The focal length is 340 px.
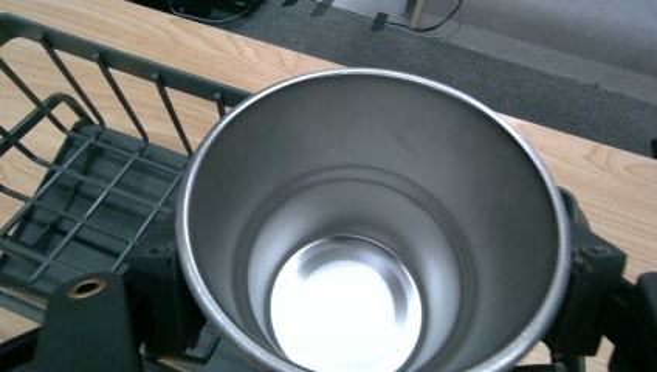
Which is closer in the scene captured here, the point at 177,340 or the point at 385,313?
the point at 177,340

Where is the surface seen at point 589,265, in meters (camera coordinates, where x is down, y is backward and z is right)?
(0.015, -0.061, 0.048)

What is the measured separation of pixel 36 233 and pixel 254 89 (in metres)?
0.17

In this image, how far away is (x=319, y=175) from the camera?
0.328ft

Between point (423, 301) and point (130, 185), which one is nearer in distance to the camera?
point (423, 301)

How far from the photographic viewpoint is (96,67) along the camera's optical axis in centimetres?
27.4

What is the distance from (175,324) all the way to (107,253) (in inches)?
5.07

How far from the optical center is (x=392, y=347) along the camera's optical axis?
0.10 meters

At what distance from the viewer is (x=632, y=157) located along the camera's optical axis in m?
0.26

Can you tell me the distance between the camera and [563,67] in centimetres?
133.2

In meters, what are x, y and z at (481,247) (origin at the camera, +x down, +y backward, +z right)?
(0.015, -0.083, 0.038)

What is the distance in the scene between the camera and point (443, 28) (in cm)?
141.6

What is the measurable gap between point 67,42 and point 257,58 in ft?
0.56

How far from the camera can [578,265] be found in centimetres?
6.1

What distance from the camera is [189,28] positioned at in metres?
0.31

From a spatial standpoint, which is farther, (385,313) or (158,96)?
(158,96)

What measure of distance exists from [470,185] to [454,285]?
0.03 meters

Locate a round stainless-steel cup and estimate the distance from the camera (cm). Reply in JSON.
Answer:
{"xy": [364, 256], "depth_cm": 11.8}
